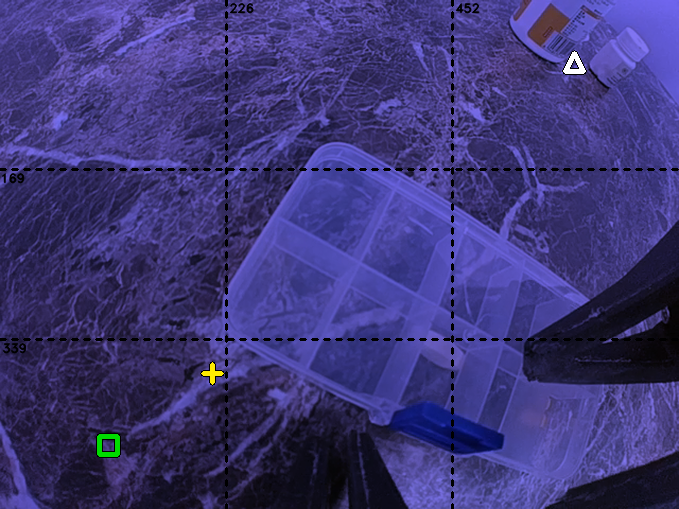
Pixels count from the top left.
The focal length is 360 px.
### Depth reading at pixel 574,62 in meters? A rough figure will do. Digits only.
0.21

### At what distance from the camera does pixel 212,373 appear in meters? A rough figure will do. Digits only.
0.10

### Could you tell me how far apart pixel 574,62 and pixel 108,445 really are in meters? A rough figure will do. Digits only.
0.36

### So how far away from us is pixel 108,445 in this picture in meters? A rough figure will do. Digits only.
0.08

